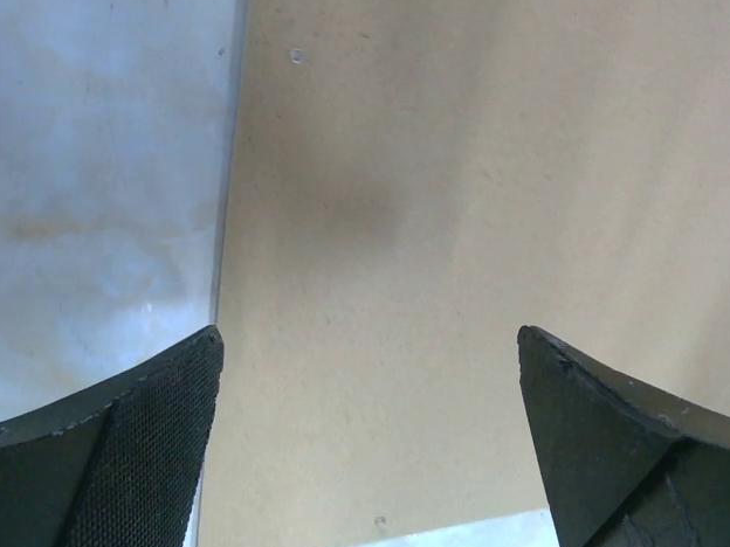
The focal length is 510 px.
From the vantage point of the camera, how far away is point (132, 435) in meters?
0.09

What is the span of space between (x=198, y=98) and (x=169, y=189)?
0.089 feet

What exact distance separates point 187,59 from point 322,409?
13.6cm

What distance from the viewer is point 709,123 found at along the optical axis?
0.22 meters

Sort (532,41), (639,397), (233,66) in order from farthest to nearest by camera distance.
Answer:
(532,41), (233,66), (639,397)

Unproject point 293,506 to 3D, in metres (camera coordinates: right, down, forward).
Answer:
(-0.032, 0.104, 0.223)

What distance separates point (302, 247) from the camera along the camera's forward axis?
0.558ft

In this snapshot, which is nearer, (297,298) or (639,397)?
(639,397)

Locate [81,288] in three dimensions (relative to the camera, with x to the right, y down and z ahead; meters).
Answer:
(-0.083, 0.004, 0.148)

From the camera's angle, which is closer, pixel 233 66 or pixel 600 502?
pixel 600 502

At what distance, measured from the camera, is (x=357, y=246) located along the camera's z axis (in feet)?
0.58

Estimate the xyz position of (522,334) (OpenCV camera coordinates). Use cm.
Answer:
(4.5, 1.7, 14.3)

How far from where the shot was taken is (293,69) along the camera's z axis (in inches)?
5.70

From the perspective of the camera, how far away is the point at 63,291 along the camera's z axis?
0.15 meters

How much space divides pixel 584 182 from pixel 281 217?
0.417ft

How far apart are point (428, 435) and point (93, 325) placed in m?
0.15

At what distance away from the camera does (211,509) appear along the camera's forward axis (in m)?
0.20

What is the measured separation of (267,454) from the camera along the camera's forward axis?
0.20 m

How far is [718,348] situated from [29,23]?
0.37 m

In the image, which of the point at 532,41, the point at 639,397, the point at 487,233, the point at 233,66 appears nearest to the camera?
the point at 639,397

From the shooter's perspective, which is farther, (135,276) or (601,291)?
(601,291)

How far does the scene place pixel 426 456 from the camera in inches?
9.63

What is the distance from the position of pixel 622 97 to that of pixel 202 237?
0.546 ft
